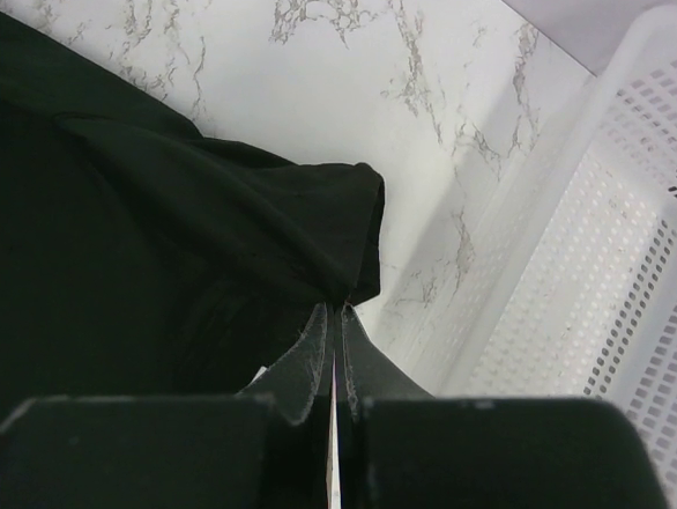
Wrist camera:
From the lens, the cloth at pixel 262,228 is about 28 centimetres away.
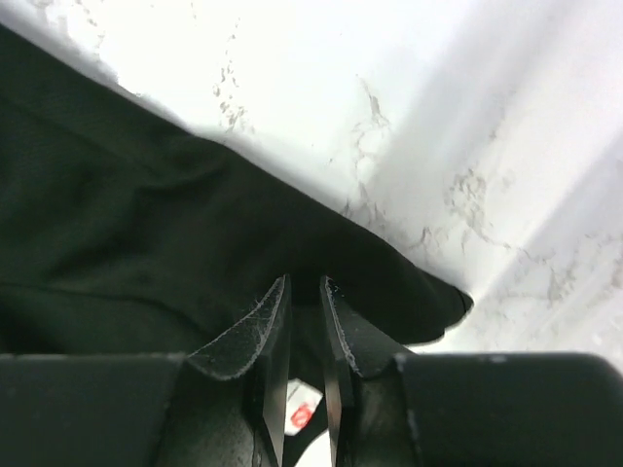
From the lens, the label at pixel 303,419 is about 20 centimetres away.
